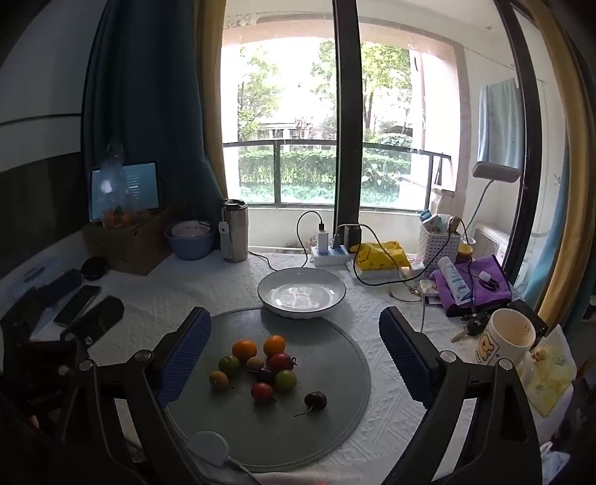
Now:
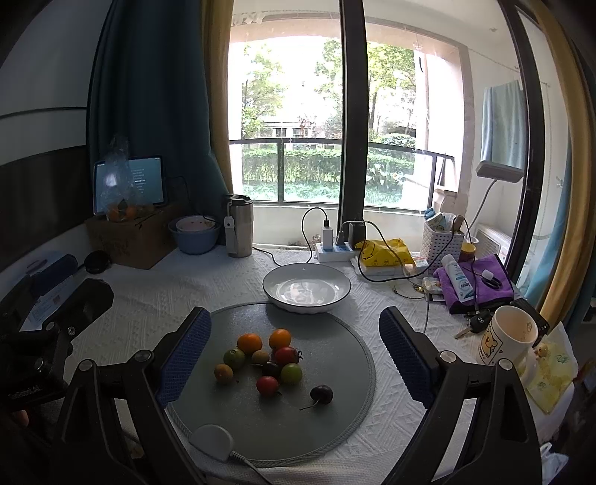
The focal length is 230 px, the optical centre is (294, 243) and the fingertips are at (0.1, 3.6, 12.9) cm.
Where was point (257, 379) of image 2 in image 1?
[251, 386]
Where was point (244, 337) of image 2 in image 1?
[239, 343]
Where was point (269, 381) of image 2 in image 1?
[263, 387]
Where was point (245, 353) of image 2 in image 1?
[240, 359]
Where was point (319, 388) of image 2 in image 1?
[313, 394]
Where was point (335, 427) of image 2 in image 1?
[329, 433]
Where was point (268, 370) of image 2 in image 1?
[262, 377]
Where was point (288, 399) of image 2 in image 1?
[283, 405]
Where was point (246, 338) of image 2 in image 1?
[240, 344]
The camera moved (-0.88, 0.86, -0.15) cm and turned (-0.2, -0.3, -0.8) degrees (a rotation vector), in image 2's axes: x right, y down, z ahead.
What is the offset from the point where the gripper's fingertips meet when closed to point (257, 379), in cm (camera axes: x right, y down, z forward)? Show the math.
Match in image 1: (251, 386)
Lens distortion: too large to triangulate
Estimated depth ≈ 27.4 cm
Right of the camera ≈ -5.2 cm
Down from the camera ≈ 18.7 cm
From the fingertips = (right, down, depth) - fingertips = (-5.2, 18.7, 27.4) - (0.1, 3.6, 12.9) = (-5.3, 15.1, 14.5) cm
Would closing now pinch that exact spot? no
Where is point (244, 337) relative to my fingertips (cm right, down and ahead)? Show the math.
Match in image 1: (239, 343)
Lens distortion: small
With the camera's turn undone = (239, 343) rotated by (0.2, 0.3, 0.8) degrees = (239, 341)
Shift in x = 239 - 244 = -5 px, too small to triangulate
Estimated depth ≈ 31.5 cm
Right of the camera ≈ -7.4 cm
Down from the camera ≈ 13.9 cm
From the fingertips = (right, down, depth) - fingertips = (-7.4, 13.9, 31.5) - (0.1, 3.6, 12.9) = (-7.5, 10.3, 18.6) cm
Would closing now pinch that exact spot? no
